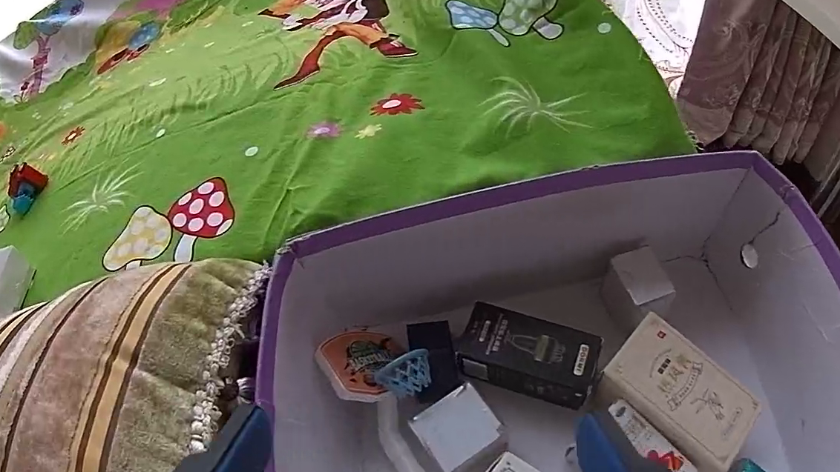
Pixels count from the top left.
[request] how long the black box at (515, 350) is?
[reply] Approximately 8.2 centimeters.
[request] I'm curious how wide the black box at (515, 350) is.
[reply] Approximately 4.6 centimeters.
